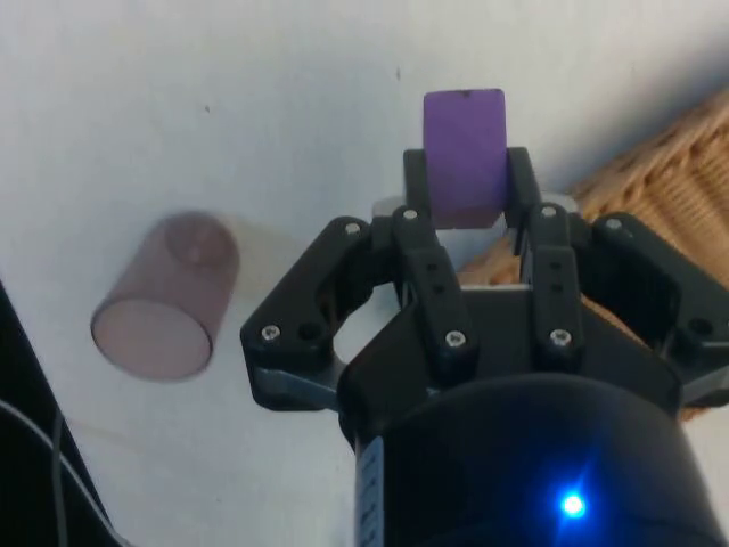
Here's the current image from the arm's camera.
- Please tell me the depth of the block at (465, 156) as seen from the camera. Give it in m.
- 0.213 m
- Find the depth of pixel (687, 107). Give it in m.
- 0.386 m
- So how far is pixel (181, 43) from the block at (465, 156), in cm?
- 23.5 cm
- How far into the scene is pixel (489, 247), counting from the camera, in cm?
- 45.6 cm
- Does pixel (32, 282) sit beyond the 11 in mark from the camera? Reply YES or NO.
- YES
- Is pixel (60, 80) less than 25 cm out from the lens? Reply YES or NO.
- NO
